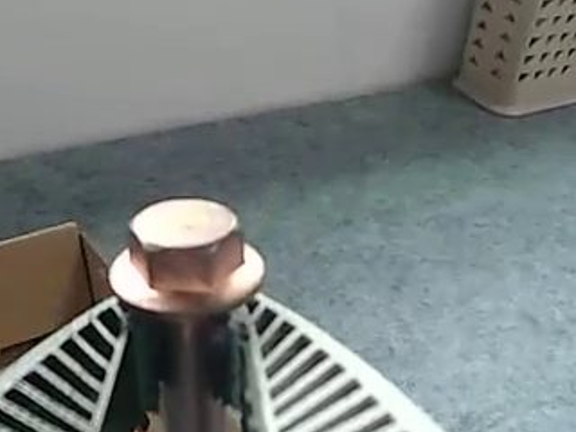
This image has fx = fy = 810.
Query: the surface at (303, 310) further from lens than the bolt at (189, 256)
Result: Yes
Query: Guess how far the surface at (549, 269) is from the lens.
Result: About 510mm
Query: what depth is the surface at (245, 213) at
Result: About 511mm
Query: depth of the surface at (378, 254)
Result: About 496mm
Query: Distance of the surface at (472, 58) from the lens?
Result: About 696mm
